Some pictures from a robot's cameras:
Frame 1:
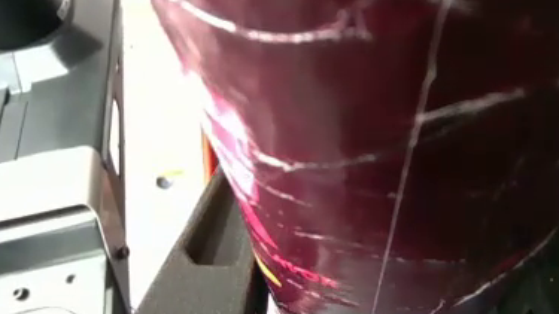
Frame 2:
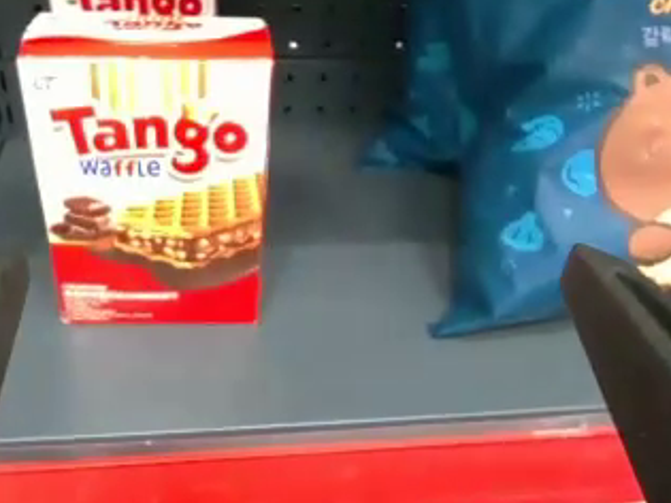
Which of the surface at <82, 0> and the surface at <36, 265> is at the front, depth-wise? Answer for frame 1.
the surface at <36, 265>
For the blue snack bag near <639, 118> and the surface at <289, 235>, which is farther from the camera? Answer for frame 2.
the surface at <289, 235>
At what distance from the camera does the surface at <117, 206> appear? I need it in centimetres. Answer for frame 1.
38.5cm
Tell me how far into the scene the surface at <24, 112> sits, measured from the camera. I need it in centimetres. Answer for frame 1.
39.3cm
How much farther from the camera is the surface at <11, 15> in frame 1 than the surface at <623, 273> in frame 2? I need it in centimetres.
26.9cm
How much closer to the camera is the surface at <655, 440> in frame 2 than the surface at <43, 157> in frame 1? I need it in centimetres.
27.1cm
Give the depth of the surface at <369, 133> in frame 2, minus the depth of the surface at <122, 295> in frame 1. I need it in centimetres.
13.3cm
